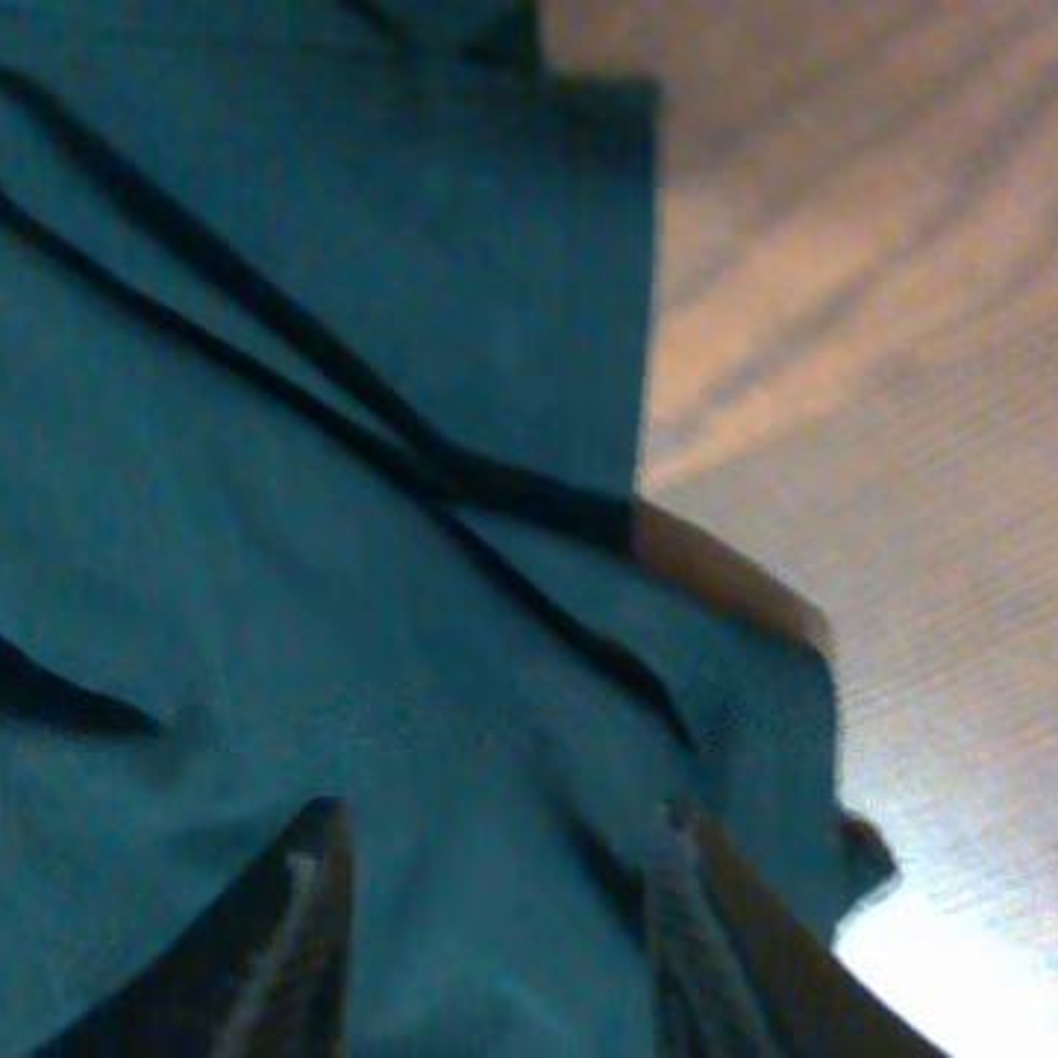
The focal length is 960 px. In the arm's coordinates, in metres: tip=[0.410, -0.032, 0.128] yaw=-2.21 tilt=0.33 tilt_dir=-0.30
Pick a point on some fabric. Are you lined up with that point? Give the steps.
Fabric: pixel (30, 606)
Spot straight below the gripper: (570, 605)
Offset right in the image ≈ -0.140 m
Offset up in the image ≈ -0.004 m
Image right, in the arm's axes = (cos(yaw), sin(yaw)) = (cos(-2.21), sin(-2.21)) = (-0.597, -0.803)
Image up, in the arm's axes = (-sin(yaw), cos(yaw)) = (0.803, -0.597)
Move = offset right × image right + offset up × image up = -0.140 × (-0.597, -0.803) + (-0.004) × (0.803, -0.597) = (0.080, 0.115) m
Goal = tip + move = (0.410, -0.032) + (0.080, 0.115) = (0.490, 0.083) m
Length of the move = √(0.080² + 0.115²) = 0.140 m
Lined up (within 0.02 m)? 0.140 ≥ 0.02, so no
